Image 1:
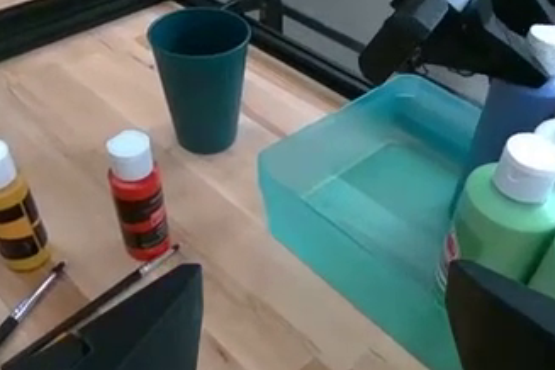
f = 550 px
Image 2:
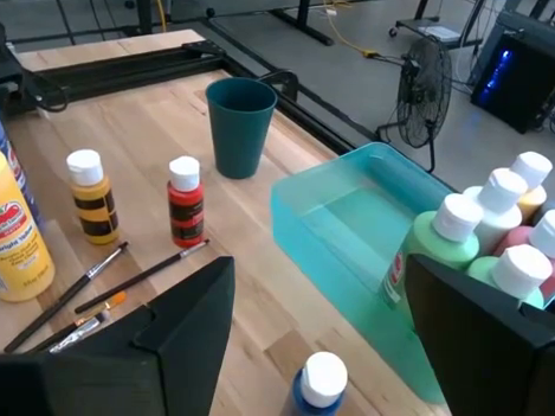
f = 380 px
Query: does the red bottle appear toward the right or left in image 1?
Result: left
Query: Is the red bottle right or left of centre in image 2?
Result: left
